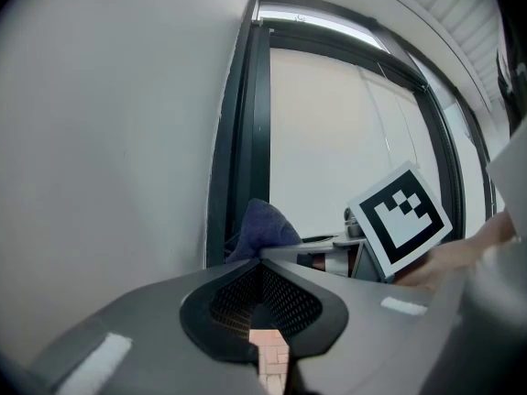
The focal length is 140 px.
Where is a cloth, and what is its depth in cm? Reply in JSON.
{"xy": [260, 230], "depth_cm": 15.8}
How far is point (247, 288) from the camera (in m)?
0.087
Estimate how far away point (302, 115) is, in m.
0.343
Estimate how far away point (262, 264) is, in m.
0.097
